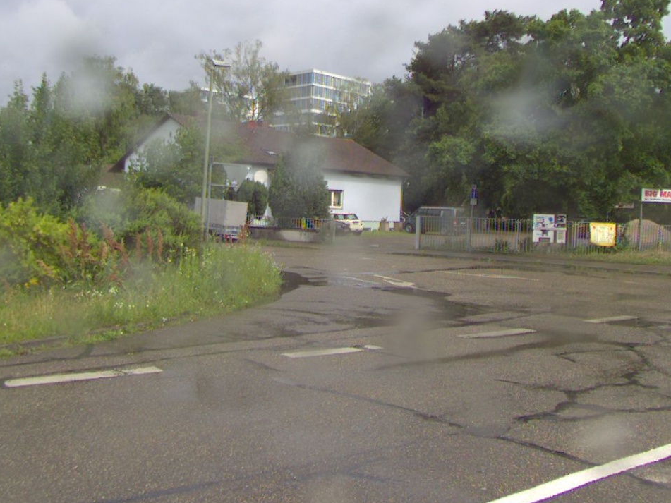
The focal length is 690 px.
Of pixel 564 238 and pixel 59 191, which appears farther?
pixel 564 238

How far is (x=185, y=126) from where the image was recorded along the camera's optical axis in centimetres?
3927

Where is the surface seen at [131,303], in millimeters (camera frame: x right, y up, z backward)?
(-2922, -724, -9671)

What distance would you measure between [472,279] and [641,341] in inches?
298

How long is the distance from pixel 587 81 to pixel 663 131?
8936 mm

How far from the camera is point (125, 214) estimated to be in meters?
13.2

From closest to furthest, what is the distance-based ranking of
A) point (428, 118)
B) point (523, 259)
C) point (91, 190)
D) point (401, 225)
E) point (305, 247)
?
1. point (91, 190)
2. point (523, 259)
3. point (305, 247)
4. point (401, 225)
5. point (428, 118)

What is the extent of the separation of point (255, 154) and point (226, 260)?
108ft

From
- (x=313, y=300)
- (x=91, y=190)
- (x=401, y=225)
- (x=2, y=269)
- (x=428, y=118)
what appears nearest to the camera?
(x=2, y=269)

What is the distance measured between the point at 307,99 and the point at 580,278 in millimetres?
20059

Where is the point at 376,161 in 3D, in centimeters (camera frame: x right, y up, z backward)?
(324, 719, -5834)

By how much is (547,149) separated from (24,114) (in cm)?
1932

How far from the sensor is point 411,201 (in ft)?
220

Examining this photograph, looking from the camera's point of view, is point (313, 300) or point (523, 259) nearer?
point (313, 300)

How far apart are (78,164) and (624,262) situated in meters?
17.4

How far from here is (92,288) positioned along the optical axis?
10.2 meters

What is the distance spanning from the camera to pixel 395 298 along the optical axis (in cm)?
1354

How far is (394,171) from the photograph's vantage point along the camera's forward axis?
58.6 m

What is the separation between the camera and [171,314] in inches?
394

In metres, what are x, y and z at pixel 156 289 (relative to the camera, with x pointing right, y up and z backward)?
(-2.78, -0.57, -10.52)

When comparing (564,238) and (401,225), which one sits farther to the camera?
(401,225)

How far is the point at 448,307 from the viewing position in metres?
29.0

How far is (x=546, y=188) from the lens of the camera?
27389 millimetres
